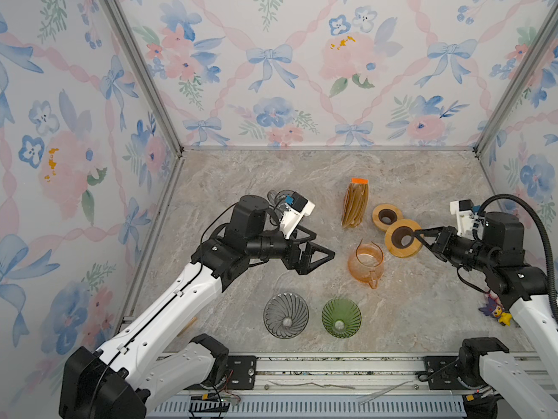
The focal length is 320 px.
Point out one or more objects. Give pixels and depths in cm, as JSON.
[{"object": "orange glass carafe", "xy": [363, 267], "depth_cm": 95.2}, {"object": "green glass dripper", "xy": [341, 318], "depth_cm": 82.1}, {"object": "grey glass dripper", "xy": [287, 315], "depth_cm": 82.3}, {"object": "aluminium mounting rail", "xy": [248, 375], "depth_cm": 74.8}]
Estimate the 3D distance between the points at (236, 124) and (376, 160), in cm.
55.4
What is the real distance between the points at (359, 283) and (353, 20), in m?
0.760
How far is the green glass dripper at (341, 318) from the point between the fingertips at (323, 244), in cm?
24.4
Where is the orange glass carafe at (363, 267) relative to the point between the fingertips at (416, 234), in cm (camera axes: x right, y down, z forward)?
-10.0, 13.0, 17.6
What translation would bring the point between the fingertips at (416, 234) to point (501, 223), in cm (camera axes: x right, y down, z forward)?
9.5, -5.2, -18.9
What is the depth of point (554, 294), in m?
0.513
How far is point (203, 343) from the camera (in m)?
0.663
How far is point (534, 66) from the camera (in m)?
0.982
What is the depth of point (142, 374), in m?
0.419
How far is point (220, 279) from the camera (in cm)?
52.7
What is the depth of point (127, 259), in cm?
94.3
